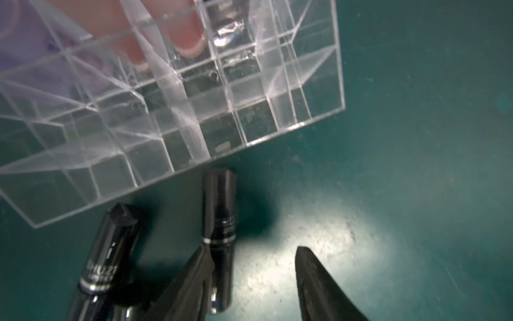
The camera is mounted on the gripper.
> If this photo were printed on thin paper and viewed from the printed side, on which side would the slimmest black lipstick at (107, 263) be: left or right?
left
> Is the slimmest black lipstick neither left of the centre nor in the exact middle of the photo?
no
